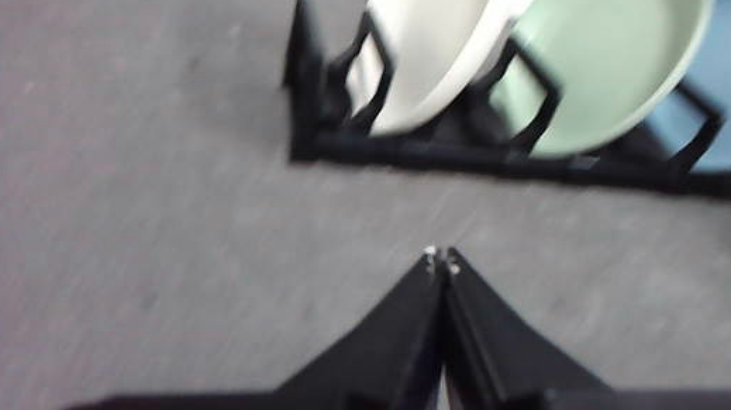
As seen in the photo, from the rack at (466, 138) the gripper is off to the left.
For the rack at (466, 138) to get to the green plate at (617, 26), it must be dragged across the image to the right.
Along the image's vertical axis, the green plate at (617, 26) is displaced from the rack at (466, 138) in this direction: up.
